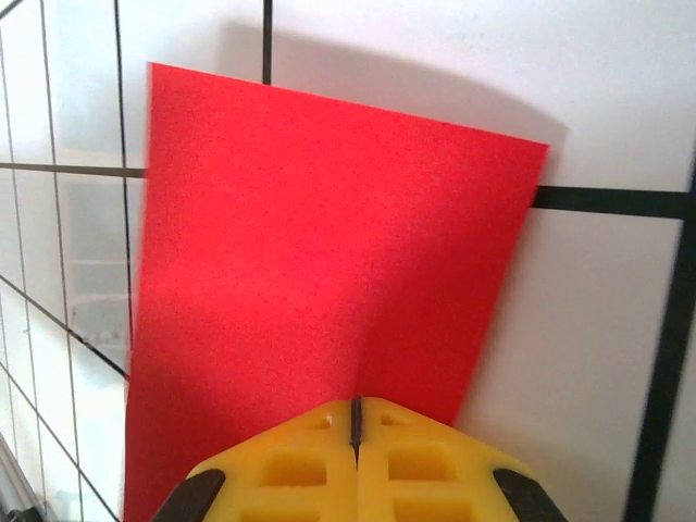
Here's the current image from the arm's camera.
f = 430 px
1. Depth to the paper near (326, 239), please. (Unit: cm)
roughly 9.8 centimeters
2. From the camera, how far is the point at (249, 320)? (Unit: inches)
roughly 4.5 inches
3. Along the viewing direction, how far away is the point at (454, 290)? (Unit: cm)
roughly 8.6 centimeters
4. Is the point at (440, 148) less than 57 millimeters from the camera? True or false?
false
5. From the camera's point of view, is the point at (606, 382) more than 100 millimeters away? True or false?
false
